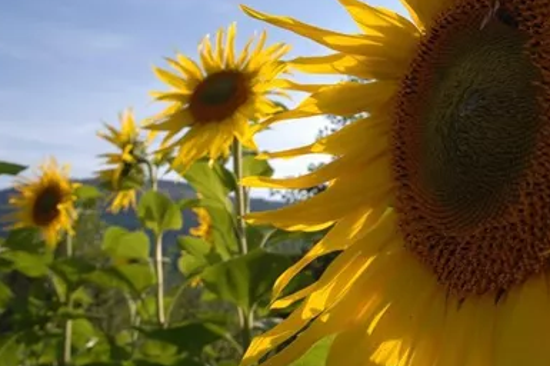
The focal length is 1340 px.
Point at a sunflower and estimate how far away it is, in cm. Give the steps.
Position in the image: (217, 96)
Endpoints: (165, 147), (279, 43)
Size in pixels = sqrt((279 - 165)^2 + (147 - 43)^2) = 154 px
Real size ≈ 27.0 cm
Depth = focal length * real size / size in pixels = 1340 * 27.0 / 154 = 234.9 cm
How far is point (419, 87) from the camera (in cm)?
124.5
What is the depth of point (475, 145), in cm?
117.2
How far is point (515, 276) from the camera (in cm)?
114.2
